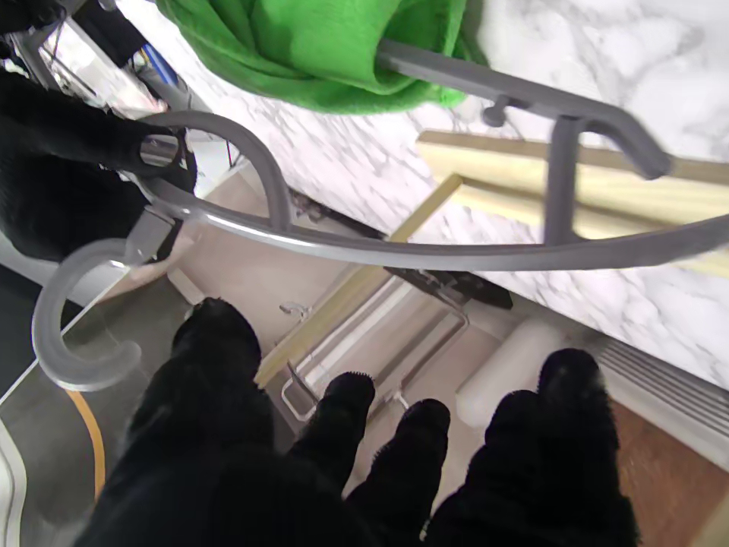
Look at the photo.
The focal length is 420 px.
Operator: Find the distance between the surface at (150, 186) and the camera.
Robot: That's 0.182 m.
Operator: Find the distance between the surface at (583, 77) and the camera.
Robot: That's 0.227 m.
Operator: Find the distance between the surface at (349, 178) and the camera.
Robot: That's 0.623 m.
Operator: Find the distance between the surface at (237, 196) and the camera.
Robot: That's 1.012 m.
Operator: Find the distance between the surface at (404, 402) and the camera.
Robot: That's 0.546 m.
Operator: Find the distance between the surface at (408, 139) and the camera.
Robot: That's 0.412 m.
